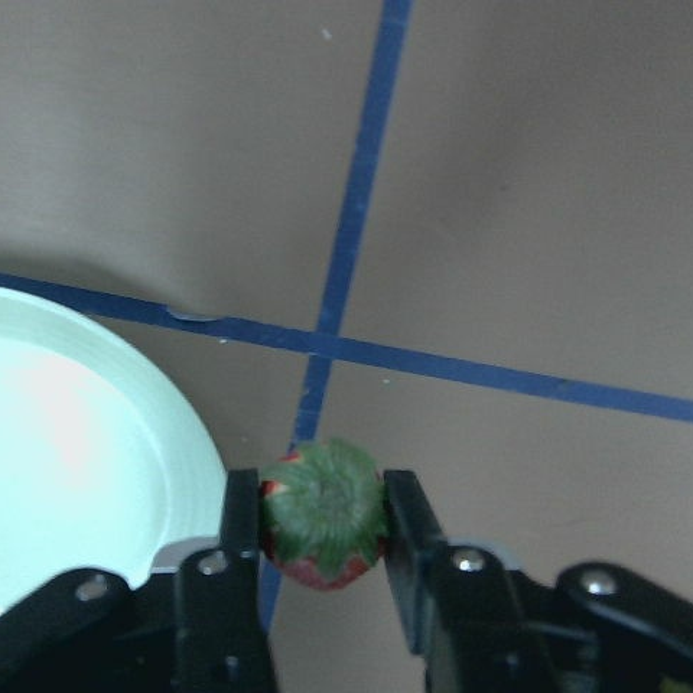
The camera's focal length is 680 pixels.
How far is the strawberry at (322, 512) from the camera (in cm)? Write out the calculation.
Physical size ≈ 3.0 cm
Endpoints: (321, 444), (325, 590)
Size in pixels = √((325 - 321)² + (590 - 444)²) = 146 px
Distance = focal length · physical size / size in pixels = 680 · 3.0 / 146 = 14.0 cm
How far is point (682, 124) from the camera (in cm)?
23.8
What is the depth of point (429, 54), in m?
0.231
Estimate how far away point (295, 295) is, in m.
0.263
